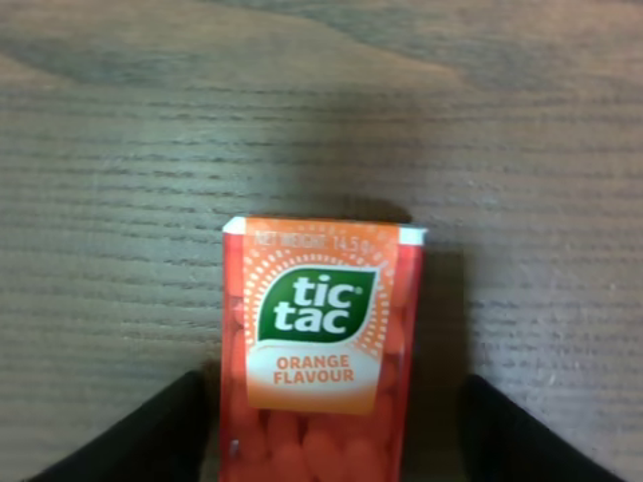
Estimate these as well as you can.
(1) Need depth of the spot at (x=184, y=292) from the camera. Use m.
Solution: 0.094 metres
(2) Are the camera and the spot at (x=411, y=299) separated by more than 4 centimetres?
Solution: yes
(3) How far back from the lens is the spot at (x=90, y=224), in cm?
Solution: 9.3 centimetres
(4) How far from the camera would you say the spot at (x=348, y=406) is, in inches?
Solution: 3.1 inches
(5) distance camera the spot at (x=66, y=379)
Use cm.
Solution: 9.6 centimetres
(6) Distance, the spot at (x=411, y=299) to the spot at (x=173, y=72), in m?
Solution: 0.067 metres
